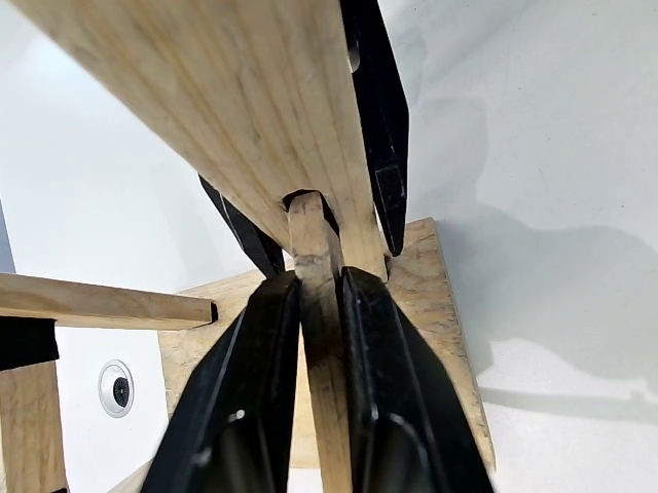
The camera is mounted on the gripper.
Which is the more faraway one, the spot at pixel (498,201) or the crossbar @ (314,258)? Answer: the spot at pixel (498,201)
Which is the more faraway one, the spot at pixel (480,68) or the spot at pixel (144,234)? Answer: the spot at pixel (144,234)
Which is the more faraway one, the spot at pixel (536,181) or the spot at pixel (90,383)? Answer: the spot at pixel (90,383)
What's the camera depth reading for the spot at pixel (509,444)? A rough figure will do. Answer: 17 cm
What's the range from the camera to the spot at pixel (618,333)? A rough figure will do. Answer: 15 cm
